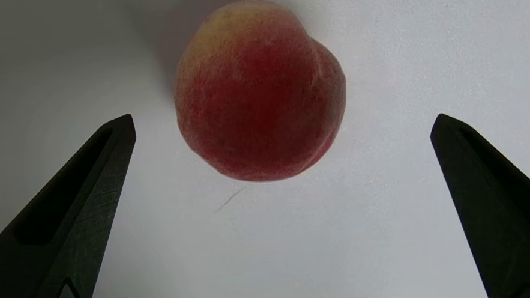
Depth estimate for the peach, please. roughly 13.1 centimetres
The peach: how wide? roughly 6.9 centimetres
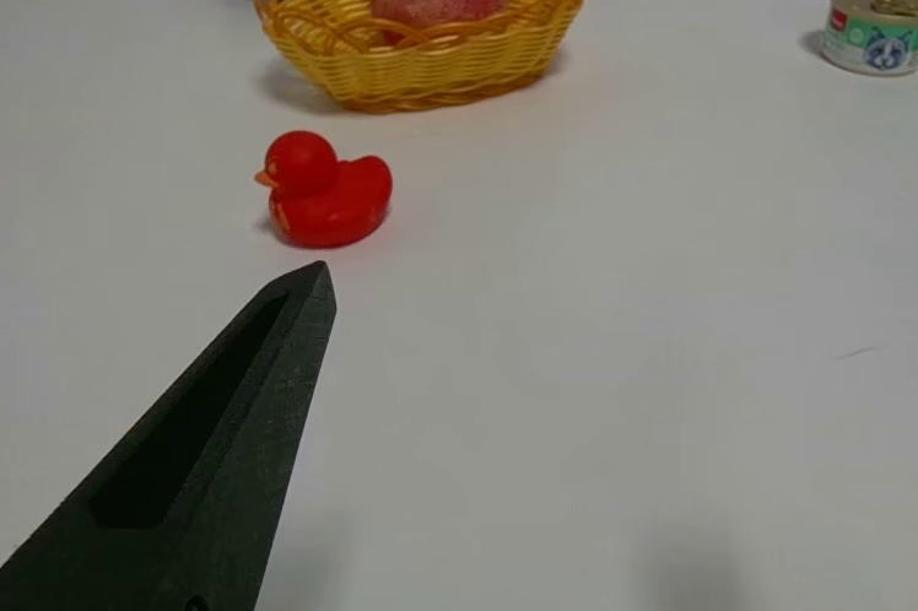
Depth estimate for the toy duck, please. roughly 31.4 centimetres
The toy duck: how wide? roughly 5.0 centimetres
